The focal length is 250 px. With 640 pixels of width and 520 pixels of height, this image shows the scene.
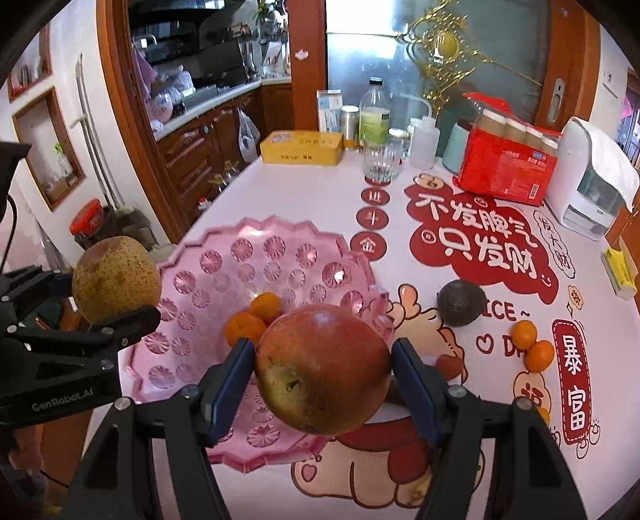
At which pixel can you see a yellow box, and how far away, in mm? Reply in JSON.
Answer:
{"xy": [302, 147], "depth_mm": 516}

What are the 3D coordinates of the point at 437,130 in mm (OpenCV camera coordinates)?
(264, -299, 469)

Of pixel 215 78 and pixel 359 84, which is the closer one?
pixel 359 84

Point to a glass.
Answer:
(381,162)

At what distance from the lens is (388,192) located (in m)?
0.46

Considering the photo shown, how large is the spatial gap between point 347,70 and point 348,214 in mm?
435

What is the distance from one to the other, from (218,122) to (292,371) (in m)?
1.70

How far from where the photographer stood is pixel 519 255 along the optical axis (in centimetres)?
35.1

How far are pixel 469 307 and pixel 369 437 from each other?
0.18 meters

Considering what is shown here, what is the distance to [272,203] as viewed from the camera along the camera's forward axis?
0.44m

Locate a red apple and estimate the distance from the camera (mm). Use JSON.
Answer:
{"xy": [322, 368], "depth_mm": 93}

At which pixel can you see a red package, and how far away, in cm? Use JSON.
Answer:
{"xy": [508, 166], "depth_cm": 39.9}

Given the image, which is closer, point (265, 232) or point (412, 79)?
point (265, 232)

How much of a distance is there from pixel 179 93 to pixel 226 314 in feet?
4.62

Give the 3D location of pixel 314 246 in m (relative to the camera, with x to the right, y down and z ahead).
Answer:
(-0.006, -0.016, 0.292)

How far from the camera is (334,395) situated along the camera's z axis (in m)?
0.09

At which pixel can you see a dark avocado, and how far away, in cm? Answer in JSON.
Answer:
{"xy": [461, 303], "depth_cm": 24.4}

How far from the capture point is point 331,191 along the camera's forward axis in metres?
0.47

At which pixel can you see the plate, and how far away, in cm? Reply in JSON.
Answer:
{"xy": [224, 280], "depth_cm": 29.9}

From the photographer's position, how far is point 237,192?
0.48 metres

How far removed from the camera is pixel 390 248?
361 mm

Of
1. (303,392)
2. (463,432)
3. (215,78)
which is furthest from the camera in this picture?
(215,78)

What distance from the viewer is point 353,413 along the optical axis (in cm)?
9.1
